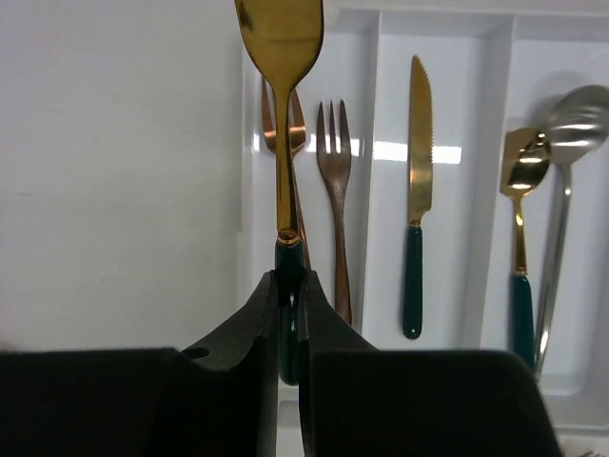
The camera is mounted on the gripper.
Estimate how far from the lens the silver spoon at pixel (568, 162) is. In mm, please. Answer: It's about 256 mm away.
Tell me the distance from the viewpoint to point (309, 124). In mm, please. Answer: It's about 258 mm away.
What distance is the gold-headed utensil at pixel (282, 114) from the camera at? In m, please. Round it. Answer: Roughly 0.11 m from the viewpoint.
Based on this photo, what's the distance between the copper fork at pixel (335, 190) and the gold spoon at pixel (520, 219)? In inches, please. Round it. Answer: That's roughly 5 in.
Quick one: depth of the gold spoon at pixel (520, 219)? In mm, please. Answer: 265 mm or so.
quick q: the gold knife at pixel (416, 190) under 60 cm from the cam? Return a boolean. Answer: True
